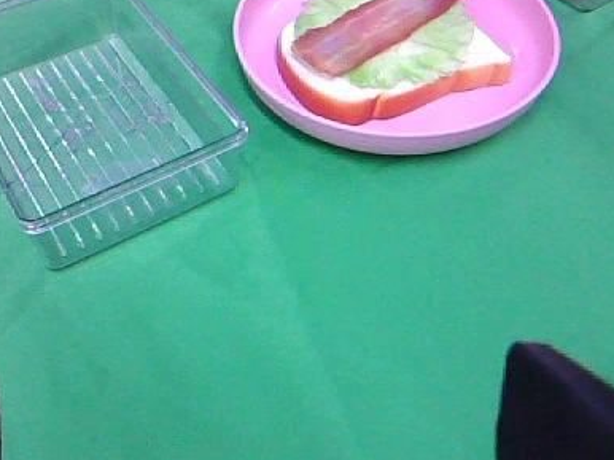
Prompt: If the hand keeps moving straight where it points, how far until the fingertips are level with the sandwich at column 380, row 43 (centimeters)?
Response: About 40.6 cm, forward only.

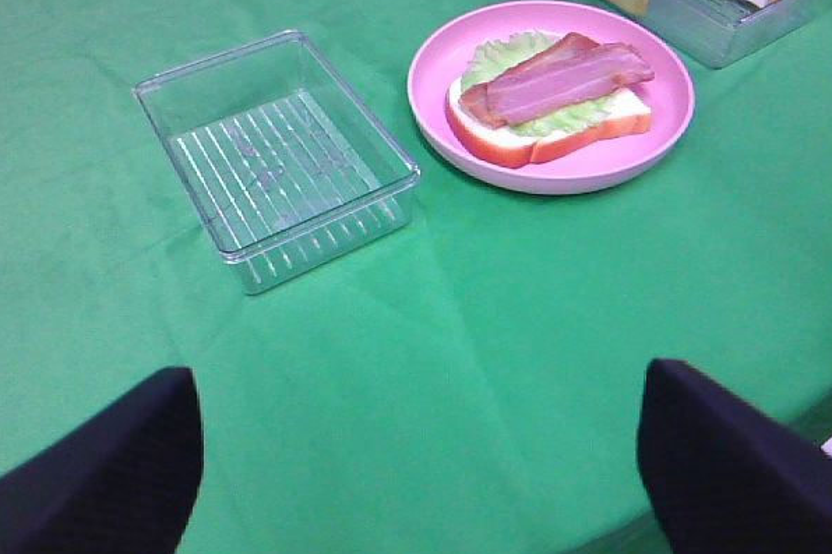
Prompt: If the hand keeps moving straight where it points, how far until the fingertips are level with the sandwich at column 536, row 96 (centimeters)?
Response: About 40.3 cm, forward only.

